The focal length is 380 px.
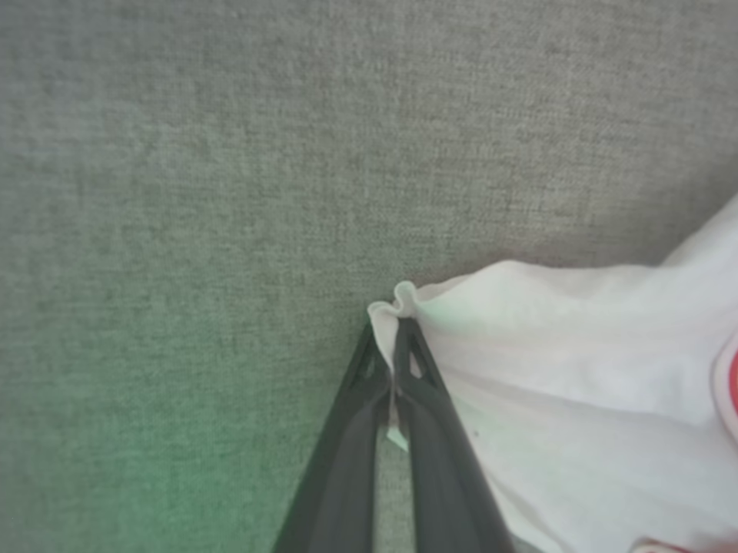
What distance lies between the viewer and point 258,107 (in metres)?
0.085

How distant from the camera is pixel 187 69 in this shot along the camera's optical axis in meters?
0.083

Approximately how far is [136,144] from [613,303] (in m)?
0.116

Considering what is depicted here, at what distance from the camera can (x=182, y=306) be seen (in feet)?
0.299

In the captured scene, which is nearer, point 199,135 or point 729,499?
point 199,135

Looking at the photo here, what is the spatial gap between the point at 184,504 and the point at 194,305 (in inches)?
2.16

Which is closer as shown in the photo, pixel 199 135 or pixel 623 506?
pixel 199 135

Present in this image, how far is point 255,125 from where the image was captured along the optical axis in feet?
0.280

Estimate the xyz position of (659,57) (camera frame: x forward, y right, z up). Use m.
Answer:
(0.086, 0.074, 0.056)

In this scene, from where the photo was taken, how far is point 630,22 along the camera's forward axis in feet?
0.279

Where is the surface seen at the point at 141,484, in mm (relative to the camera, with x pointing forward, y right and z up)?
(100, -58, -53)

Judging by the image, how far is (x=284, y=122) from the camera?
3.36 inches

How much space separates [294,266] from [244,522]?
7.2 centimetres

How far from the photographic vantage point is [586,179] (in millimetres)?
90

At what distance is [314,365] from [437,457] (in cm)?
4.2

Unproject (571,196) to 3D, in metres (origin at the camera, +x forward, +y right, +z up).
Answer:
(0.090, 0.051, 0.020)

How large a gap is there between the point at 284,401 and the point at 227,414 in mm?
14

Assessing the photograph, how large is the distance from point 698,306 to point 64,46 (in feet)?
0.536

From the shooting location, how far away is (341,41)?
0.273ft

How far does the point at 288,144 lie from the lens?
0.086 m
